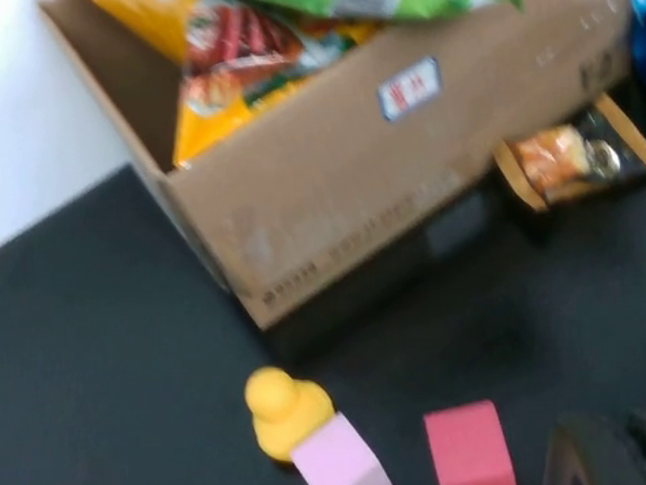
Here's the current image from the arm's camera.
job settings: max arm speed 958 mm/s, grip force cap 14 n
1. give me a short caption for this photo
a cardboard box of bright packets on a dark surface, with a yellow toy and colored blocks nearby.
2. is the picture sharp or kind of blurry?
kind of blurry, soft focus
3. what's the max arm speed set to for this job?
the max arm speed is set to 958 mm/s.
4. From where this photo was taken, how far away is the pink block located at 341,470, in inches? Just the number.
16
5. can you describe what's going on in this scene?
a cardboard box holding colorful snack-style packets sits on a dark surface. in front of it are a small yellow duck-like toy, a light pink block and a red block. a smaller open container with something shiny and orange inside is off to the right.
